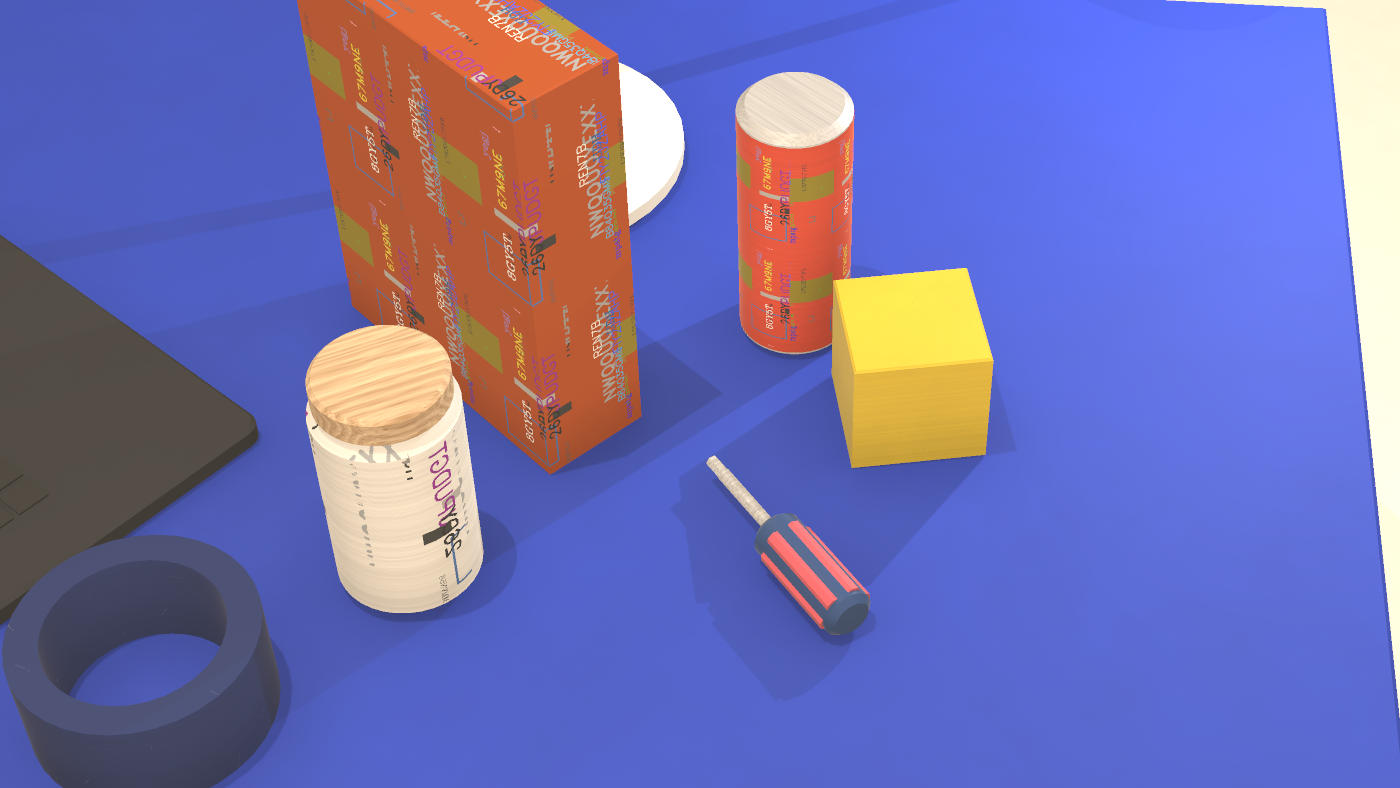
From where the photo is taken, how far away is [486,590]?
1016mm

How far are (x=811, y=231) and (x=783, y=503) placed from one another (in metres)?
0.124

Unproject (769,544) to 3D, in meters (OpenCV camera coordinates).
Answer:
(0.030, 0.065, 1.004)

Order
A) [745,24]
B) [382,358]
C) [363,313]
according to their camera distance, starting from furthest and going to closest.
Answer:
1. [745,24]
2. [363,313]
3. [382,358]

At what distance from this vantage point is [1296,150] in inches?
47.78

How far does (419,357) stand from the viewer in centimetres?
94.8

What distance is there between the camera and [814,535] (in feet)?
3.316

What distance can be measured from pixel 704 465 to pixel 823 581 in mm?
107

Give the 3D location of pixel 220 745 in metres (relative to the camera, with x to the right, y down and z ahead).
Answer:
(-0.192, 0.141, 0.935)

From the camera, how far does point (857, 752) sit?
3.113ft

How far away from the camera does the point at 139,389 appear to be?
109.4cm

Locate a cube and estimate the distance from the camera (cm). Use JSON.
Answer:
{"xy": [910, 367], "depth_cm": 102.0}

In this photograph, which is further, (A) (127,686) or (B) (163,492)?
(B) (163,492)

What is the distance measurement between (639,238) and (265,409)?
21.0 centimetres

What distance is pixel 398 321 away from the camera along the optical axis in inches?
43.76

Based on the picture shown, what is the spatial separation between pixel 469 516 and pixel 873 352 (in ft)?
0.628

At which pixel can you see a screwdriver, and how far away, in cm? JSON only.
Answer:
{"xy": [803, 563], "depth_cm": 99.1}

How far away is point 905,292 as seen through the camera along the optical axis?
3.455 ft

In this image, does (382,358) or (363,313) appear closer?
(382,358)
